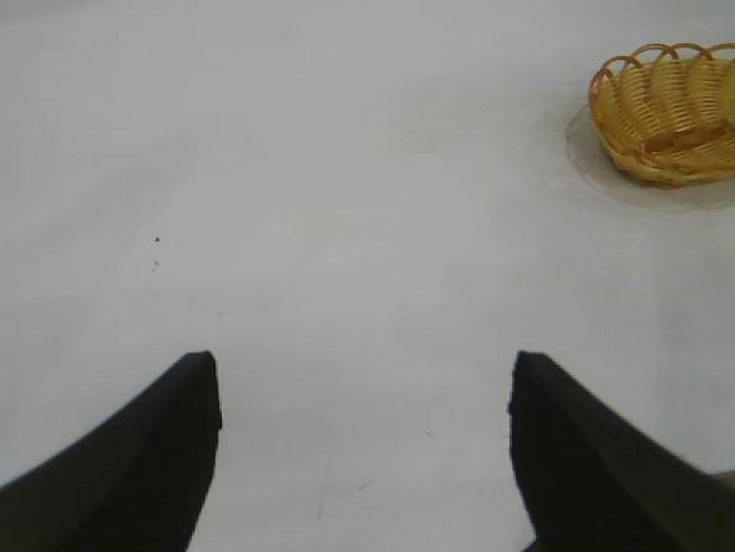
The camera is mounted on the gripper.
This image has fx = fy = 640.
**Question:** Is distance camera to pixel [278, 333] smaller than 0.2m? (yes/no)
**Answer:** No.

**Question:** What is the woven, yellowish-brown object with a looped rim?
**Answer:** A wicker basket

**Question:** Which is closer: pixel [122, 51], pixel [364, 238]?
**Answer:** pixel [364, 238]

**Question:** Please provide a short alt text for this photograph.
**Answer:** A small woven basket sits near the edge of a mostly bare white surface, with dark gripper fingers in the foreground.

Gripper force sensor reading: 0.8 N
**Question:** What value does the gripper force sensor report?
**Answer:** The gripper force sensor reports 0.8 N.

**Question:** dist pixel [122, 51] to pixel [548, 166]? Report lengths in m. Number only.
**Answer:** 0.357

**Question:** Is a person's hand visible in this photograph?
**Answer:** No, there is no person's hand visible in this photograph.

